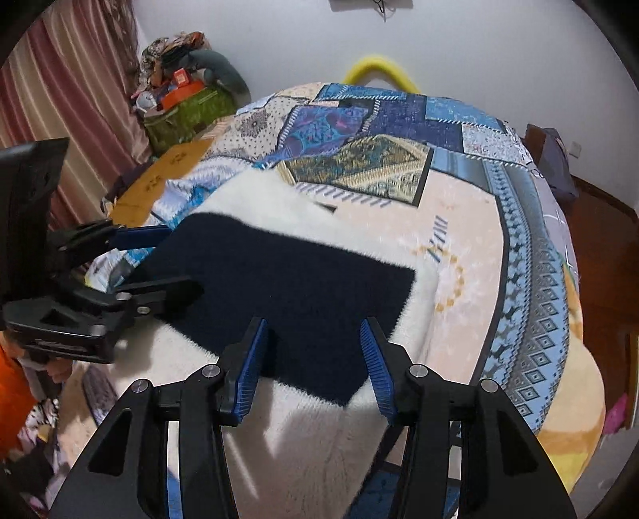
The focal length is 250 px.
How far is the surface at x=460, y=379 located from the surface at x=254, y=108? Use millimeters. Best guess: 756 mm.
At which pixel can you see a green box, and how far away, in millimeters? x=194, y=117, 1155 mm
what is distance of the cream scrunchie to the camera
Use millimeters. The camera can't see the cream scrunchie from here.
